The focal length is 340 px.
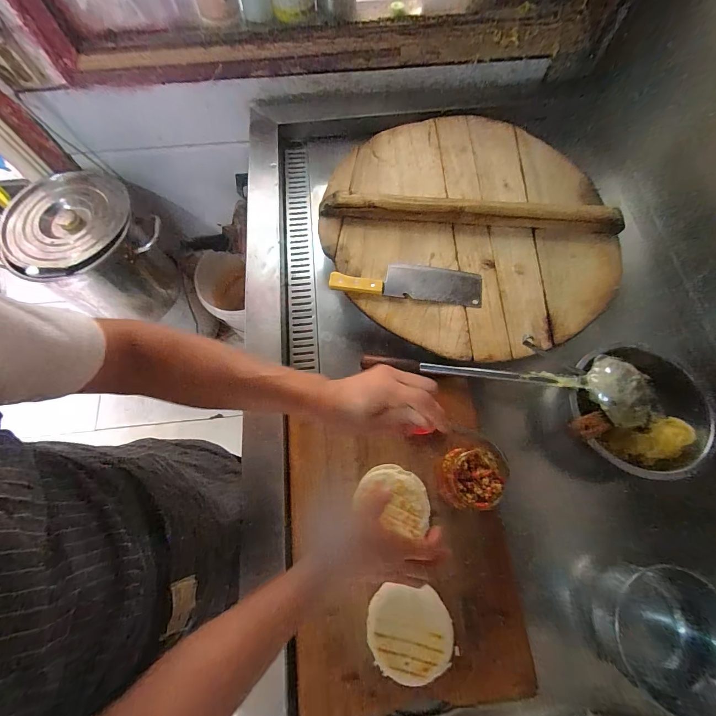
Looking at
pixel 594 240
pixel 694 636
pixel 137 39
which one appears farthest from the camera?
pixel 137 39

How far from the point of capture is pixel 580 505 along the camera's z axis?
0.581m

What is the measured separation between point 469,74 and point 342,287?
2.084 ft

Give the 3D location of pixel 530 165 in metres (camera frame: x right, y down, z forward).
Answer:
(0.354, -0.393, 0.693)

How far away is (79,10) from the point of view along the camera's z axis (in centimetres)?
68.1

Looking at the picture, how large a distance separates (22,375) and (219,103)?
82.1 centimetres

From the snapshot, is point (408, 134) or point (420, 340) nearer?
point (420, 340)

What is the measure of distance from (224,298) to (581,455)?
49.93 inches

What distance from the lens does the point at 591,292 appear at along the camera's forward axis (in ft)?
1.971

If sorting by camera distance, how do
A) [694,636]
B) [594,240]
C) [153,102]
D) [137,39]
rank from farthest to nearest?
[153,102] → [137,39] → [594,240] → [694,636]

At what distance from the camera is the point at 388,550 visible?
385mm

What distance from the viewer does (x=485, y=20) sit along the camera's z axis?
0.715 m

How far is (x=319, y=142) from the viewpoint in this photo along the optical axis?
0.813 m

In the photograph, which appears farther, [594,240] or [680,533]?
[594,240]

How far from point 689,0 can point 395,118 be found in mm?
572

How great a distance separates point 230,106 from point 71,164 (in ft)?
1.653

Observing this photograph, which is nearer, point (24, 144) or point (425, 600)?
point (425, 600)

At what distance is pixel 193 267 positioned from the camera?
1217 mm

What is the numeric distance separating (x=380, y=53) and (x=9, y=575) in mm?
986

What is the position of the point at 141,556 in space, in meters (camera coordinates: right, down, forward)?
(-0.204, 0.187, 0.319)

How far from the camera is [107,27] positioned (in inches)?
27.56

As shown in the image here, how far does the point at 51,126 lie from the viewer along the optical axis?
0.832m

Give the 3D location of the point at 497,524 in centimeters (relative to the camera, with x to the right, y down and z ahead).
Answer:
(21.7, 25.9, 52.7)
